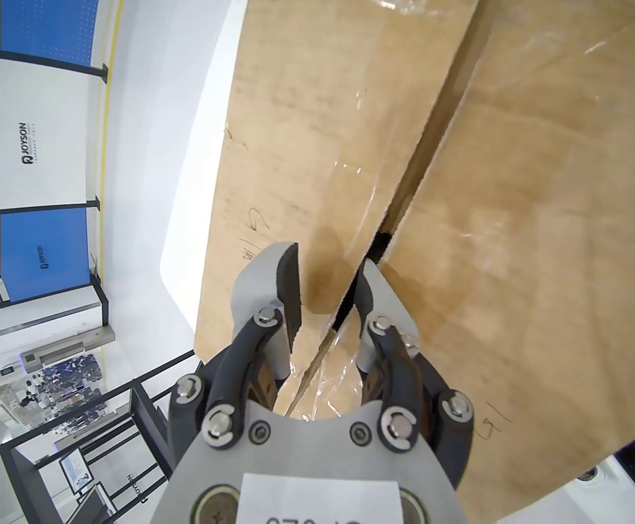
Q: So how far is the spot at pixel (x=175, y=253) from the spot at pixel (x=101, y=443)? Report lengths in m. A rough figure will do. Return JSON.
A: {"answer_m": 3.79}
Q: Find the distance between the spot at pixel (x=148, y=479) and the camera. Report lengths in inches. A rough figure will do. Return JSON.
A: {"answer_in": 106}
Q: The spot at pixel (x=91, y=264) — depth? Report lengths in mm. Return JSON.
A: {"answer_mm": 3138}
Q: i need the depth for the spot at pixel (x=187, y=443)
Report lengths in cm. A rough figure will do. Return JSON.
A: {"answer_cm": 6}
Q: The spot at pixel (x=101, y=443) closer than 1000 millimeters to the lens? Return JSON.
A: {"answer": false}
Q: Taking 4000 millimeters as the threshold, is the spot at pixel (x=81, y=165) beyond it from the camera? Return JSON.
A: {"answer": false}
